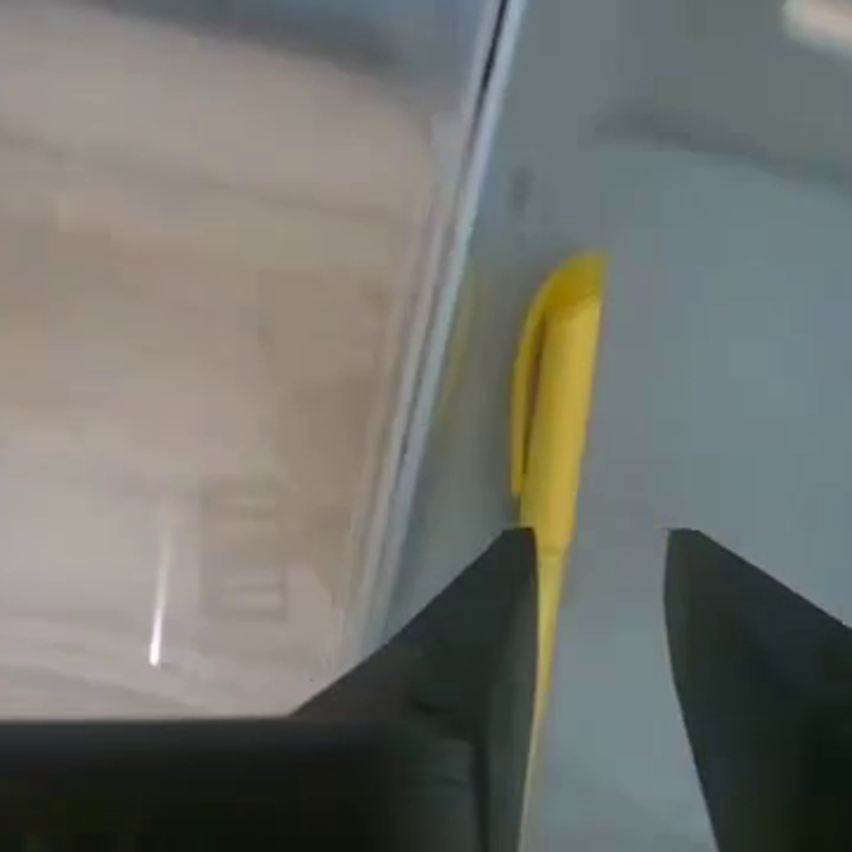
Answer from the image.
Operator: Is the yellow marker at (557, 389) at a distance of less than 10 cm from the tips of the gripper fingers?
A) No B) Yes
Robot: B
